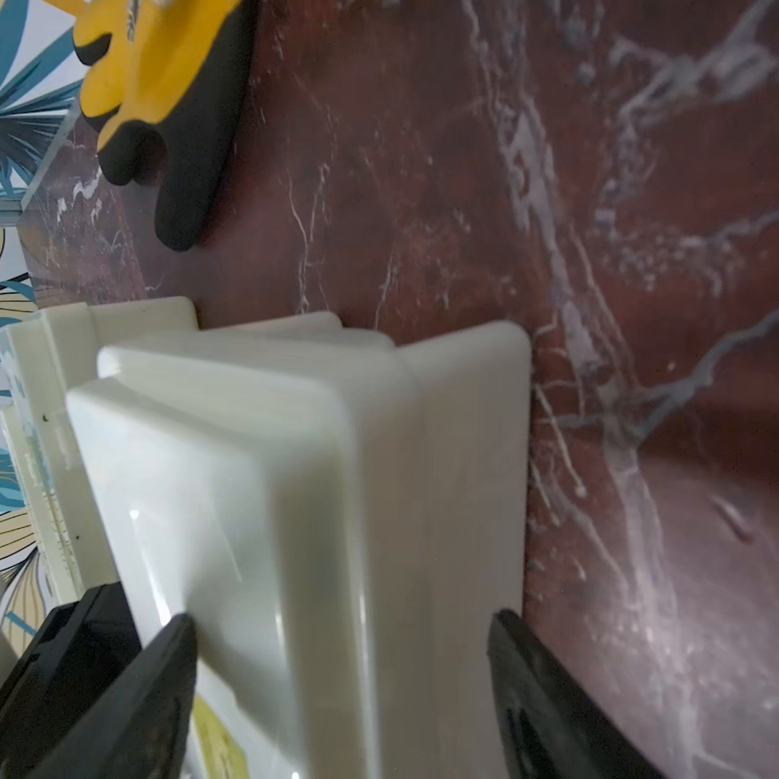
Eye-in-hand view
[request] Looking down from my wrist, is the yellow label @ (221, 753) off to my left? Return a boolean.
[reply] True
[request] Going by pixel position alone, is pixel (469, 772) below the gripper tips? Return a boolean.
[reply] True
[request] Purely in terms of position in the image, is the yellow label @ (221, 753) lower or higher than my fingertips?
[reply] Lower
